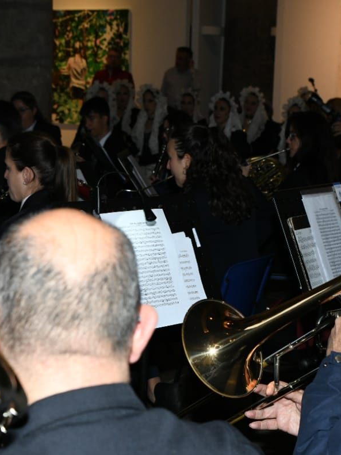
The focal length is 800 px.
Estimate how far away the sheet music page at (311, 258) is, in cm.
309.0
